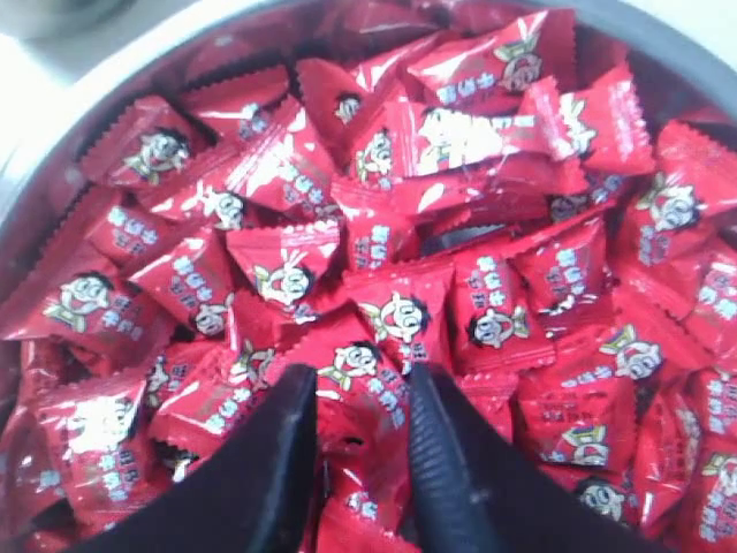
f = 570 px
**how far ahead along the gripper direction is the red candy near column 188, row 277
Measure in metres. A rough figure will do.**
0.04 m ahead.

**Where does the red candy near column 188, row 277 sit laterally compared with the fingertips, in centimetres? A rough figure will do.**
Approximately 5 cm to the left.

